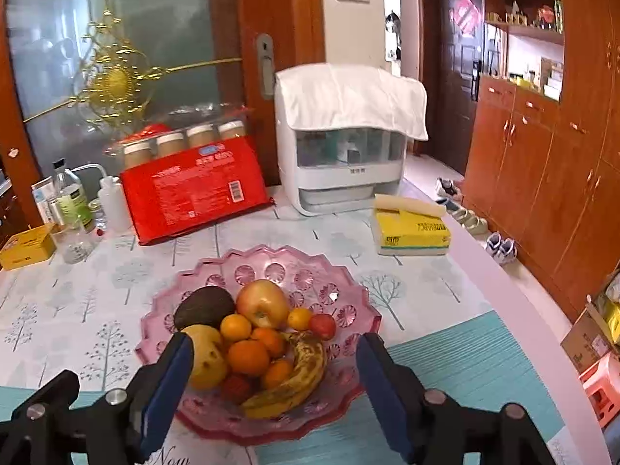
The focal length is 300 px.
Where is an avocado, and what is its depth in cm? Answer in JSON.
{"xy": [203, 305], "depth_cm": 34.1}
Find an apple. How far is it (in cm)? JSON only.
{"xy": [263, 302], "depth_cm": 35.0}
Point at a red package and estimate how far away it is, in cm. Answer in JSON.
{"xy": [195, 191], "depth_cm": 55.5}
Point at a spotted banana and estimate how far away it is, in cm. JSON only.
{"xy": [298, 381], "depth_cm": 27.6}
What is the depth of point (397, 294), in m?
0.426
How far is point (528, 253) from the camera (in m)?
1.381
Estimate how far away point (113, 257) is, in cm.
54.9
